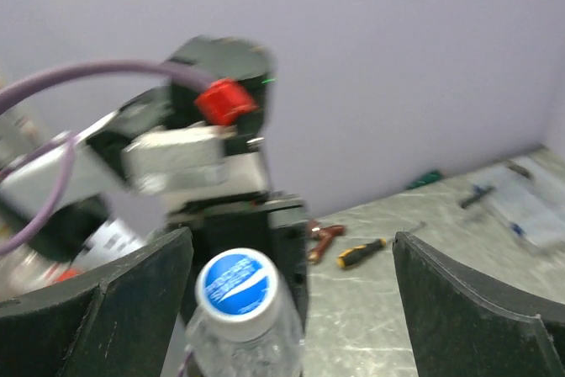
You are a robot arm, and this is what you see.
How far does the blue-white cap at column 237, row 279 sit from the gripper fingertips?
1.1 inches

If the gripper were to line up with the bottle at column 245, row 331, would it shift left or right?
Left

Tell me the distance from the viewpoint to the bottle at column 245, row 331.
5.1 inches

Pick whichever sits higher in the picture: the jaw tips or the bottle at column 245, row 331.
The jaw tips

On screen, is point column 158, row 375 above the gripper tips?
No

